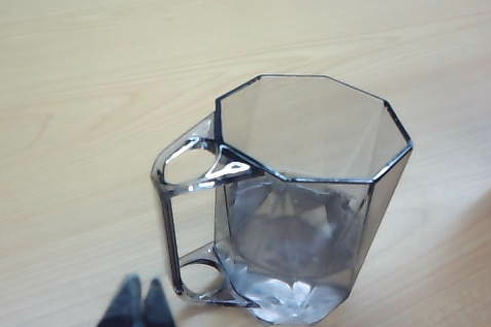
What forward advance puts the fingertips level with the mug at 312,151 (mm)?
around 134 mm
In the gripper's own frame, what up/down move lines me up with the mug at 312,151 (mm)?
down by 55 mm
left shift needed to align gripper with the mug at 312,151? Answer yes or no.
no
